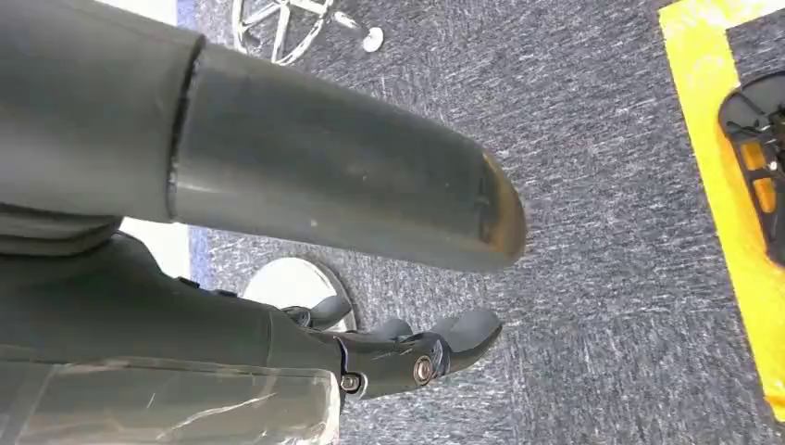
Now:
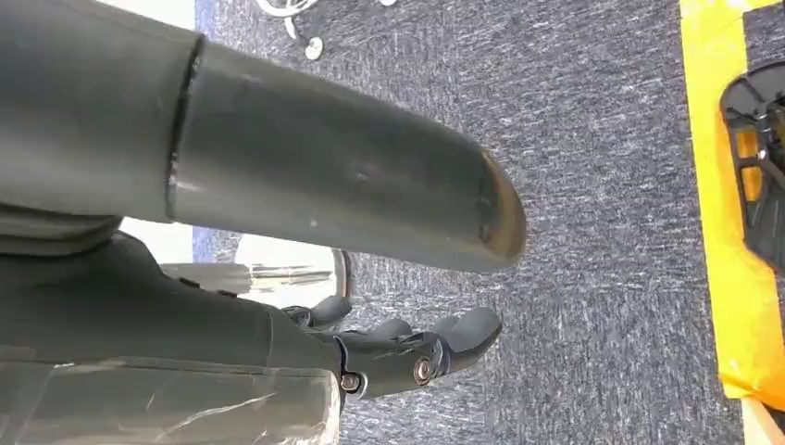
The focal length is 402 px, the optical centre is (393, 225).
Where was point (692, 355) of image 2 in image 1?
[733, 378]
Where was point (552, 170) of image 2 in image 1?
[556, 198]
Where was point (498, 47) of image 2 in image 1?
[486, 82]
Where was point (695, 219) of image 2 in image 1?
[712, 235]
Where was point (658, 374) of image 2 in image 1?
[700, 401]
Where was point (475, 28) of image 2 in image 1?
[461, 66]
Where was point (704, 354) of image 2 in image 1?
[746, 376]
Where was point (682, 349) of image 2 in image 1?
[721, 373]
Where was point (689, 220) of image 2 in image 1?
[705, 236]
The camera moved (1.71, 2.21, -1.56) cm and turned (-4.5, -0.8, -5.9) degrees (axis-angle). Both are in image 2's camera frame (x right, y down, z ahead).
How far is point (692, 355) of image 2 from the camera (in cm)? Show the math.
Same point in image 1: (733, 378)
Lens distortion: small
Without the rotation = (733, 378) rotated by (4.5, 0.8, 5.9) degrees = (717, 378)
Disparity in x = 717 - 692 = 25 px
Pixels from centre = 717 - 393 = 324 px
Depth = (focal length × move right - pixels from centre × move ahead) / disparity = (402 × 1.71 - 324 × (-1.56)) / 25 = (687.42 - (-505.44)) / 25 = 1192.86 / 25 = 47.7 cm
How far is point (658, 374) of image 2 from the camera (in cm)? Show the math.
Same point in image 1: (700, 401)
Lens distortion: small
Without the rotation = (700, 401) rotated by (4.5, 0.8, 5.9) degrees = (681, 396)
Disparity in x = 681 - 658 = 23 px
Pixels from centre = 681 - 393 = 288 px
Depth = (focal length × move right - pixels from centre × move ahead) / disparity = (402 × 1.71 - 288 × (-1.56)) / 23 = (687.42 - (-449.28)) / 23 = 1136.7 / 23 = 49.4 cm
